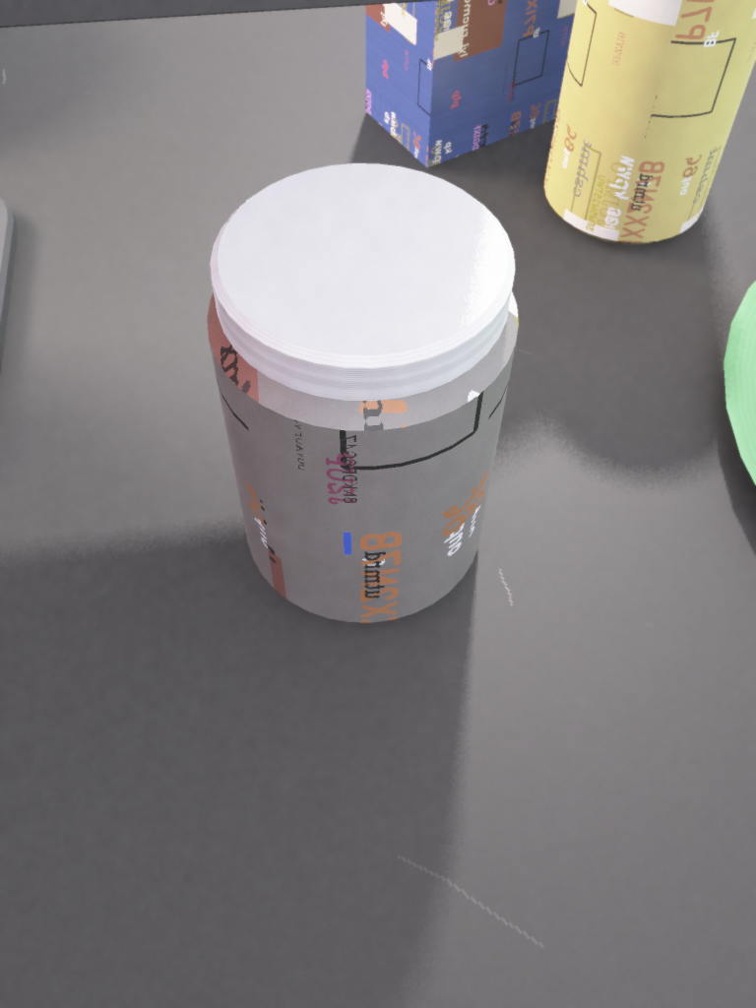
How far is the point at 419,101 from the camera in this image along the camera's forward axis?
0.427 meters

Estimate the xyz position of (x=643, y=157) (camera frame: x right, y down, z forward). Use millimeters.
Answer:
(107, -140, 375)

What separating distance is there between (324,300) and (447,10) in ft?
0.782

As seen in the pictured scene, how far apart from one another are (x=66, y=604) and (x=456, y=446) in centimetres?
15.0

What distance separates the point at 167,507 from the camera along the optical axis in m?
0.331

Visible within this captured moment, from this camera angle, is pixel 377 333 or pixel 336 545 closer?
pixel 377 333

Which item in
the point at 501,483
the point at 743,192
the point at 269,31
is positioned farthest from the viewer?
the point at 269,31

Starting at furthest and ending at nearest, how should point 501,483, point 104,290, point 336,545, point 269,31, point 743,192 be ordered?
point 269,31
point 743,192
point 104,290
point 501,483
point 336,545

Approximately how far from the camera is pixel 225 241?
228 mm

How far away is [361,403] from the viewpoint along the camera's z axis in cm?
21.9

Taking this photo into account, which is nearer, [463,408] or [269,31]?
[463,408]

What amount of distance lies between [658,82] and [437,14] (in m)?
0.100

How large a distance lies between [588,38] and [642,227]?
0.082 meters

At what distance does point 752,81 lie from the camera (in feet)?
1.625

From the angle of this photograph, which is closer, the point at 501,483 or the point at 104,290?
the point at 501,483

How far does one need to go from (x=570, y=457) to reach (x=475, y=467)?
0.333 ft

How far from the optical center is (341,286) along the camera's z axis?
0.719 ft

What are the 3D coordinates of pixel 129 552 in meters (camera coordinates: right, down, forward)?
(-0.086, 0.017, 0.320)

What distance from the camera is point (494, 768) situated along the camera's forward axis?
277mm

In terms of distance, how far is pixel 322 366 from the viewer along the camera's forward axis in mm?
208

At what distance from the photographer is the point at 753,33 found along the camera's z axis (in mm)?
342

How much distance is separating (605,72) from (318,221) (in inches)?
7.36

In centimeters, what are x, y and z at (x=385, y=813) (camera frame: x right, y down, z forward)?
(0.2, 9.0, 26.9)
